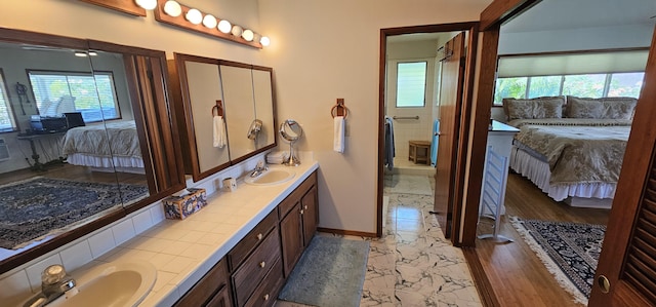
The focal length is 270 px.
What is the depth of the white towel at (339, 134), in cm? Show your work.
Endpoints: (339, 116), (339, 152)
Real size ~ 33.5 cm
Size in the image = 152 - 116 = 36 px
Distance = focal length * real size / size in the image = 270 * 33.5 / 36 = 251.2 cm
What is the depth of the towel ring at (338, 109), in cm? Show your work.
Endpoints: (339, 98), (339, 116)
Real size ~ 17.0 cm
Size in the image = 116 - 98 = 18 px
Distance = focal length * real size / size in the image = 270 * 17.0 / 18 = 255.0 cm
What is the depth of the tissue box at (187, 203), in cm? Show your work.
Endpoints: (164, 212), (206, 193)
Real size ~ 25.7 cm
Size in the image = sqrt((206 - 164)**2 + (212 - 193)**2) = 46 px
Distance = focal length * real size / size in the image = 270 * 25.7 / 46 = 150.8 cm
